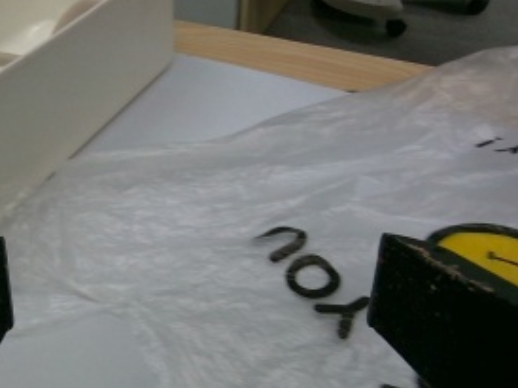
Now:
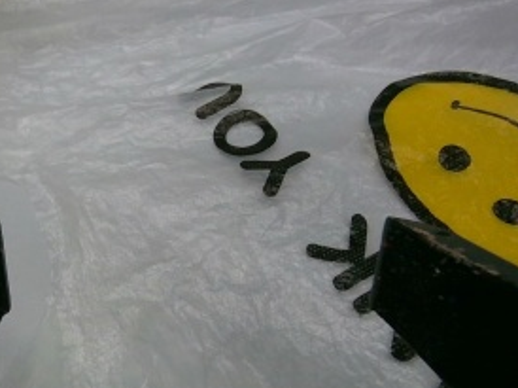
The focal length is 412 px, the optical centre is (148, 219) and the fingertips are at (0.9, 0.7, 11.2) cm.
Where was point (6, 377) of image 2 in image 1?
out of view
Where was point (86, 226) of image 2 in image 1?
[187, 362]
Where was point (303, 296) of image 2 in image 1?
out of view
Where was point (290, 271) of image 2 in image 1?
out of view
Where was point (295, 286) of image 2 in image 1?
out of view
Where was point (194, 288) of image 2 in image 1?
out of view
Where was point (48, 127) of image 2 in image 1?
[142, 265]
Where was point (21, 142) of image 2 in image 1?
[119, 278]
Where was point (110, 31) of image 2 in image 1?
[186, 175]
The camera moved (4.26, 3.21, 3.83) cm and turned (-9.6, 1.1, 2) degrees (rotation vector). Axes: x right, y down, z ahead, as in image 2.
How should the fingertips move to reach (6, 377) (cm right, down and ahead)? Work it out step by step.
Same point in image 1: out of view, so can't triangulate
Depth ≈ 14.2 cm
Right of the camera = (x − centre x) × depth ÷ focal length = (6 − 148) × 14.2 ÷ 412 = -4.9 cm
Down from the camera = (y − centre y) × depth ÷ focal length = (377 − 219) × 14.2 ÷ 412 = 5.4 cm
From the fingertips = (right, down, depth) − fingertips = (-4.9, 5.4, 14.2) − (0.9, 0.7, 11.2) = (-5.8, 4.7, 3.0) cm
Would closing now pinch that exact spot? no
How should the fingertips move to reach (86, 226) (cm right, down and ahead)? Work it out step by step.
Same point in image 1: (187, 362)
Lens distortion: small
Corrected for the turn = (187, 362) rotated by (9.6, -1.1, -2) degrees = (181, 287)
Disparity in x = 181 − 86 = 95 px
Pixels from centre = 181 − 148 = 33 px
Depth = (focal length × move right − pixels from centre × move ahead) ÷ disparity = (412 × 4.26 − 33 × 3.83) ÷ 95 = (1755.12 − 126.39) ÷ 95 = 1628.73 ÷ 95 = 17.1 cm
Right of the camera = (x − centre x) × depth ÷ focal length = (86 − 148) × 17.1 ÷ 412 = -2.6 cm
Down from the camera = (y − centre y) × depth ÷ focal length = (226 − 219) × 17.1 ÷ 412 = 0.3 cm
From the fingertips = (right, down, depth) − fingertips = (-2.6, 0.3, 17.1) − (0.9, 0.7, 11.2) = (-3.5, -0.4, 5.9) cm
Would closing now pinch that exact spot? no
